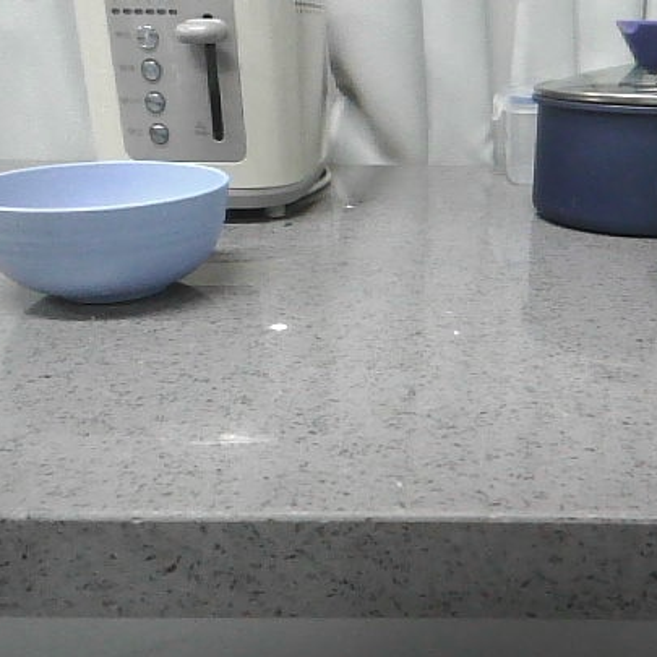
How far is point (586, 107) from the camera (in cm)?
52.7
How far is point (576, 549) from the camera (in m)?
0.247
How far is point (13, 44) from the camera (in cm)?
78.1
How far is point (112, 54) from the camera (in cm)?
53.5
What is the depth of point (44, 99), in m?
0.802
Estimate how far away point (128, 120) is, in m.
0.552
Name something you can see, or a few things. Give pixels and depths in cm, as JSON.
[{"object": "cream white toaster", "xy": [232, 88], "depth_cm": 54.2}, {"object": "white curtain", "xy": [414, 81], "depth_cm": 83.6}, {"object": "dark blue saucepan", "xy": [609, 145], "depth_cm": 52.8}]
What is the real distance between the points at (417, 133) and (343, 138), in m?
0.087
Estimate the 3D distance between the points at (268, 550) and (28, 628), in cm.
10.5
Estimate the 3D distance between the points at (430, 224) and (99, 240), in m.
0.512
